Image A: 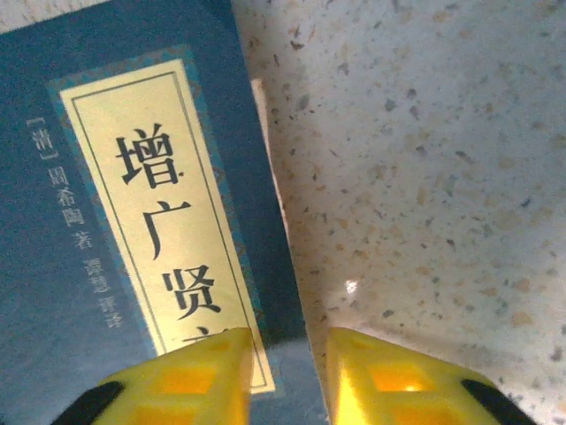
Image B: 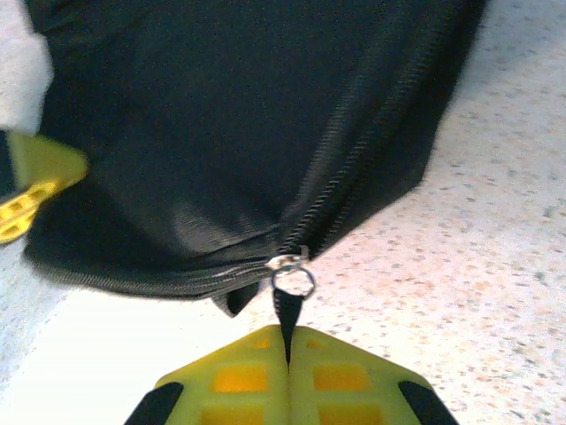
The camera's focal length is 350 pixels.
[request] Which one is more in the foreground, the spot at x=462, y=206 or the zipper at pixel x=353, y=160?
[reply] the zipper at pixel x=353, y=160
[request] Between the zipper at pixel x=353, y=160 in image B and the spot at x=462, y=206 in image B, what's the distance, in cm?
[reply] 8.2 centimetres
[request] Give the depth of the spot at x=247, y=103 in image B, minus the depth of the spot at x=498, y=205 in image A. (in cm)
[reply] 11.1 centimetres
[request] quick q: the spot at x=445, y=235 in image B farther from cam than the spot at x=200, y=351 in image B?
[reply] no
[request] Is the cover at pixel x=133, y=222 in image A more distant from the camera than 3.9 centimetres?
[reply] yes
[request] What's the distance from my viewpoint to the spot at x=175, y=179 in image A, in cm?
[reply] 8.1 centimetres
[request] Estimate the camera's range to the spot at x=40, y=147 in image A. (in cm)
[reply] 8.1 centimetres
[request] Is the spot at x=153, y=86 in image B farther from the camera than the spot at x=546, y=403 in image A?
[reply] yes
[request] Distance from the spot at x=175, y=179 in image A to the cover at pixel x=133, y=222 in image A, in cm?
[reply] 1.6 centimetres
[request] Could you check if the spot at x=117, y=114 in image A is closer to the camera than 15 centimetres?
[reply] yes
